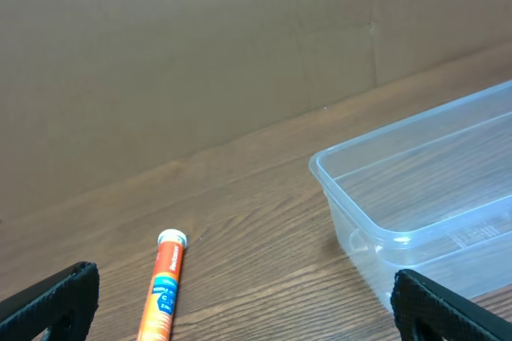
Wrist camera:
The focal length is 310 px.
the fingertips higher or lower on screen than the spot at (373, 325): Higher
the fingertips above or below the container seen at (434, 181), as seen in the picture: Below
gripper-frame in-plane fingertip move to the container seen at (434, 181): Right 8.2 inches, down 3.4 inches
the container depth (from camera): 13.3 inches
